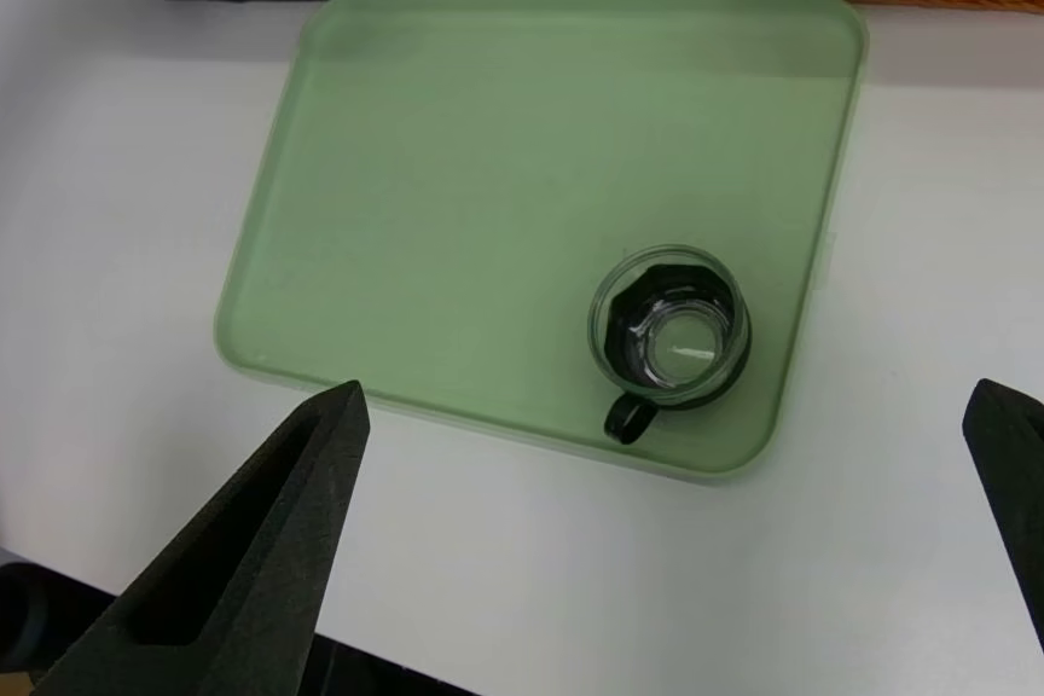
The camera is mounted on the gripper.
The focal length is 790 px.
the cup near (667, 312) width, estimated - 8 centimeters
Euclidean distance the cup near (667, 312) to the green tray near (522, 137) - 16 centimeters
